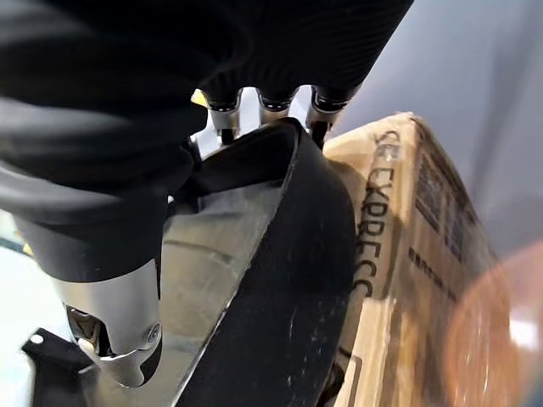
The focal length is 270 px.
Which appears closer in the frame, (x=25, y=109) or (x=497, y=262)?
(x=25, y=109)

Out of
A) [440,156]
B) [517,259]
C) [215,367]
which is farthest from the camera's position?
[517,259]

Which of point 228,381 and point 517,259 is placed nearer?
point 228,381

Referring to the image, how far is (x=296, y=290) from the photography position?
84 millimetres

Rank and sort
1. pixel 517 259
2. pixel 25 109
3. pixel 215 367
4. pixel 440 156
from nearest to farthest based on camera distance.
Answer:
pixel 25 109 → pixel 215 367 → pixel 440 156 → pixel 517 259

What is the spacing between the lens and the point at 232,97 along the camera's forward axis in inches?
4.66

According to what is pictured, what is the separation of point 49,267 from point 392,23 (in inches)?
4.08

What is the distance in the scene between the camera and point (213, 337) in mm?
66

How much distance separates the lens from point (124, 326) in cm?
8.2

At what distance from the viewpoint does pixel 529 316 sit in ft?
0.550

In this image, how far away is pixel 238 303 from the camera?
71mm

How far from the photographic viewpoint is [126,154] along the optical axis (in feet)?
0.173

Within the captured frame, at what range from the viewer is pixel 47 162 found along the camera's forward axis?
0.049 meters

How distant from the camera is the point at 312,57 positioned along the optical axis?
0.077 metres

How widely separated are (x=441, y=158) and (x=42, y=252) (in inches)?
6.50

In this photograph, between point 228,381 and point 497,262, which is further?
point 497,262

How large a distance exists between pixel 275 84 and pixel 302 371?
93 millimetres

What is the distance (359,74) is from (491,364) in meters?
0.153

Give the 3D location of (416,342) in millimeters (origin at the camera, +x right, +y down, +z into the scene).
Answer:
(57, 46, 97)

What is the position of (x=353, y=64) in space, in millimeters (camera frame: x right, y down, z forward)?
(29, -46, 81)

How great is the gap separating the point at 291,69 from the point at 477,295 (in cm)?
14.1

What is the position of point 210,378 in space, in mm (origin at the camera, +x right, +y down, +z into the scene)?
(-12, 39, 65)

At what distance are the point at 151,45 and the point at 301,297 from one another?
0.075 m
